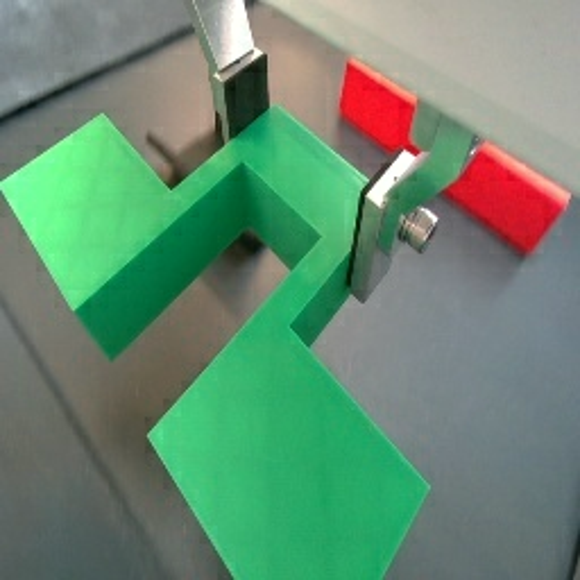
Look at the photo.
Straight-line distance, the board seen at (513, 191) to the spot at pixel (14, 128)?
487mm
Roughly how much farther back than the spot at pixel (481, 128) is the board seen at (513, 191)?
258mm
Find which of the spot at pixel (286, 211) and the spot at pixel (14, 128) lies farther from the camera.
the spot at pixel (14, 128)
